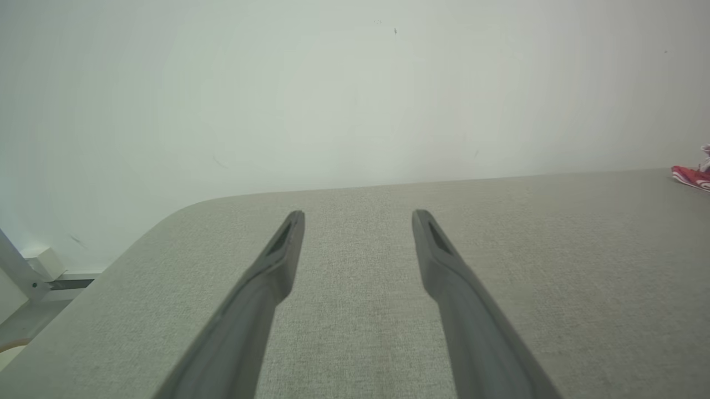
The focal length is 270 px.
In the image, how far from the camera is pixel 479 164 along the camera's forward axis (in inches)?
24.48

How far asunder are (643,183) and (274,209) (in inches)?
23.20

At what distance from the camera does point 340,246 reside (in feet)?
1.021

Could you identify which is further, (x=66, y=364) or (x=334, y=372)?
(x=66, y=364)

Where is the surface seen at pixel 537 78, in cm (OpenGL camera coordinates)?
(37.3, 27.0, -53.8)

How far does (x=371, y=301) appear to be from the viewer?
0.241 meters

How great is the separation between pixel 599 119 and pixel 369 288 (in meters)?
0.681

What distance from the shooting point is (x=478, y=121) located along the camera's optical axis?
577 mm

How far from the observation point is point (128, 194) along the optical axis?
0.640m

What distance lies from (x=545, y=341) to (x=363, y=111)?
1.619 feet

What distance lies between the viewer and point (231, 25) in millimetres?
491

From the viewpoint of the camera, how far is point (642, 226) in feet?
0.991

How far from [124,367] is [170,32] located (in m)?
0.572

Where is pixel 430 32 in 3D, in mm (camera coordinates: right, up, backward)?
(141, 337, -500)

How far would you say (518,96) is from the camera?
55.4cm

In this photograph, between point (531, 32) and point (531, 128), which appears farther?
point (531, 128)

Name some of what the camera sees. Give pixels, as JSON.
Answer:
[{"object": "red garment", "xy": [690, 175]}]

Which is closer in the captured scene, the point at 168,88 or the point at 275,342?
the point at 275,342
